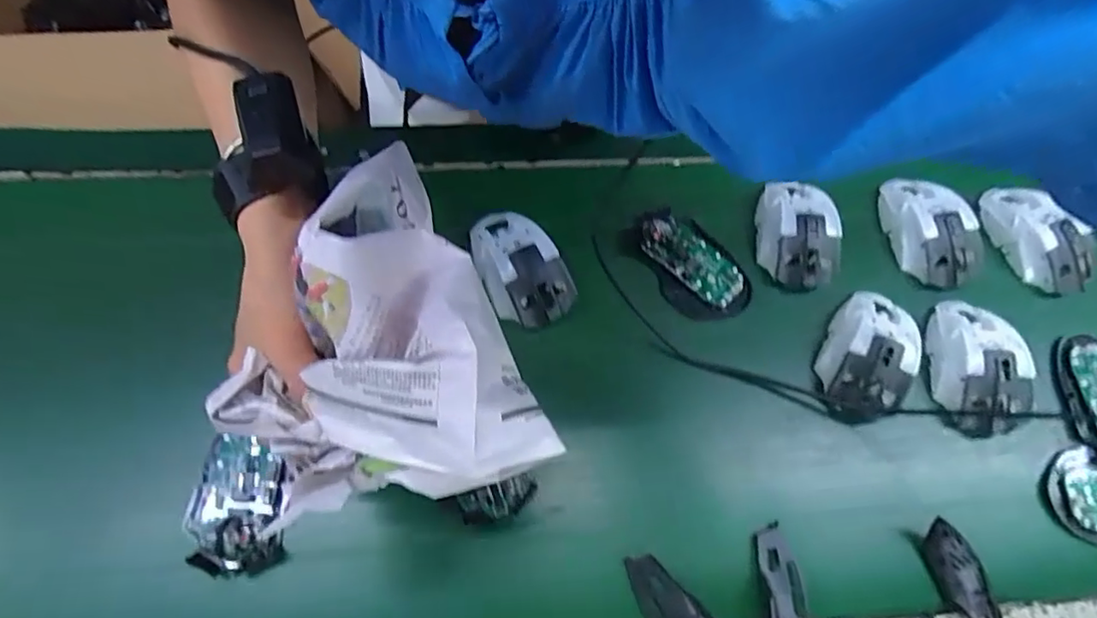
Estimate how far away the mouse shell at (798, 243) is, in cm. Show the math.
Edges: (797, 181), (797, 291)
Physical size: about 9.8 cm
Size in the image = 291 - 181 = 110 px
Focal length: about 590 px
Distance = focal length * physical size / size in the image = 590 * 9.8 / 110 = 52.6 cm
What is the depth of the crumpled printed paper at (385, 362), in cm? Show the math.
Edges: (353, 167), (509, 481)
Physical size: about 18.4 cm
Size in the image = sqrt((509 - 353)^2 + (481 - 167)^2) = 351 px
Distance = focal length * physical size / size in the image = 590 * 18.4 / 351 = 30.9 cm
